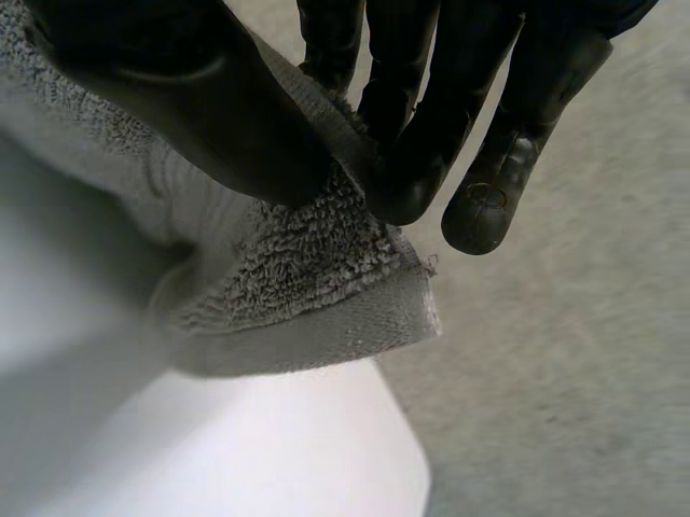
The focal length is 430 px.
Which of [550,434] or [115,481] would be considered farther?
[550,434]

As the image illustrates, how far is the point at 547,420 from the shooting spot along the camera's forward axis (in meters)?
0.638

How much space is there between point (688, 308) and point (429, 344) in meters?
0.351

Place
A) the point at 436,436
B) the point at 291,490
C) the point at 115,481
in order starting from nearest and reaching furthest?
1. the point at 115,481
2. the point at 291,490
3. the point at 436,436

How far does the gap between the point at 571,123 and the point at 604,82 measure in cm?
6.3

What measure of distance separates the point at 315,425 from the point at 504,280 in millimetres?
349

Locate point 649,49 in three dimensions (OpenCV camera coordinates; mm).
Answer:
(396, -265, 541)

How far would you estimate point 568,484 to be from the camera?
2.095 ft

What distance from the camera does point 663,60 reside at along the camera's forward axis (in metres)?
0.538

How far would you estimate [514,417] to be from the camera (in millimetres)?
654

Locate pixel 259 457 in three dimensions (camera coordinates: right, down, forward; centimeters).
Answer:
(-7.6, 18.7, 39.1)

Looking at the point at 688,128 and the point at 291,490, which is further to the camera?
the point at 688,128

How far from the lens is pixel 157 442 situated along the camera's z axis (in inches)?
12.45

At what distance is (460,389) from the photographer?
26.61 inches

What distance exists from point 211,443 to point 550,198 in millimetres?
531

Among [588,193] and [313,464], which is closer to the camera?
[313,464]

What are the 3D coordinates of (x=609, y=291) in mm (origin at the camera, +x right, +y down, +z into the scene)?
(376, 51, 590)

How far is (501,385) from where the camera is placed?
0.654 metres

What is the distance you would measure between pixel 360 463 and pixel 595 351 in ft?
1.215

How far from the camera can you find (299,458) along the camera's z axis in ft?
1.427

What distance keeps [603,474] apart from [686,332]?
0.787ft

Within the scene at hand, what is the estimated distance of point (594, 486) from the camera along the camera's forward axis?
0.627 m

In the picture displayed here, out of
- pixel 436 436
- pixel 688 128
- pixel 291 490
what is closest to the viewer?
pixel 291 490
